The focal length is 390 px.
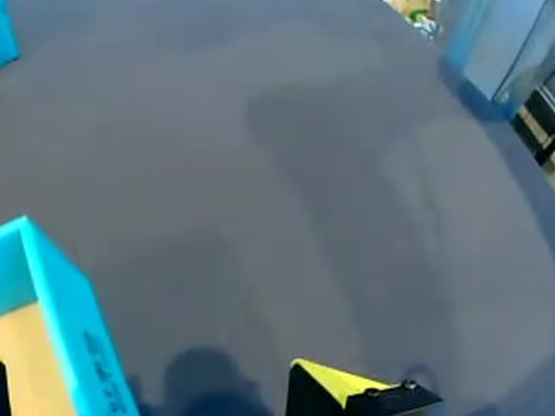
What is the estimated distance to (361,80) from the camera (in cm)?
53.6

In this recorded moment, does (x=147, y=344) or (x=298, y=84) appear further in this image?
(x=298, y=84)

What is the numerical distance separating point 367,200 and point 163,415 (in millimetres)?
307

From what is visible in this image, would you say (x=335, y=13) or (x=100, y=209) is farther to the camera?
(x=335, y=13)

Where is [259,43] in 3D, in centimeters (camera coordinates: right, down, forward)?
(-1.4, -24.2, 54.8)

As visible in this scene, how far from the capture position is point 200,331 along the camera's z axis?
349mm

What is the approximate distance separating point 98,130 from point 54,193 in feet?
0.329

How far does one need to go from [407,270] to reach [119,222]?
0.316 meters

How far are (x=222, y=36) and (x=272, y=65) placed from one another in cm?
9.6

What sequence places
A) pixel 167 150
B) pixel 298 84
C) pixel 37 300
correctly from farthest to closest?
pixel 298 84, pixel 167 150, pixel 37 300

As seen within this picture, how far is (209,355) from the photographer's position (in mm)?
340

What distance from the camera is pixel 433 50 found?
23.76 inches

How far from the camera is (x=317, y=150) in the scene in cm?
46.4

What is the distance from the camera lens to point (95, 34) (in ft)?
1.741

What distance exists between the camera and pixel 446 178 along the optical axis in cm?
47.5

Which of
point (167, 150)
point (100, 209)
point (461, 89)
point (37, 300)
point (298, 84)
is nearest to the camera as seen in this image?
point (37, 300)

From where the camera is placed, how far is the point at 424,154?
1.601ft

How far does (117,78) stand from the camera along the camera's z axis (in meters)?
0.486

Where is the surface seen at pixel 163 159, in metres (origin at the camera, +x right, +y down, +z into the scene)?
(-0.128, -0.056, 0.431)

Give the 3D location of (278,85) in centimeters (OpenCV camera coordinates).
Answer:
(0.7, -16.1, 50.9)

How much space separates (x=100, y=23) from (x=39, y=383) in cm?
54.9

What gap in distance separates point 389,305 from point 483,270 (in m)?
0.143
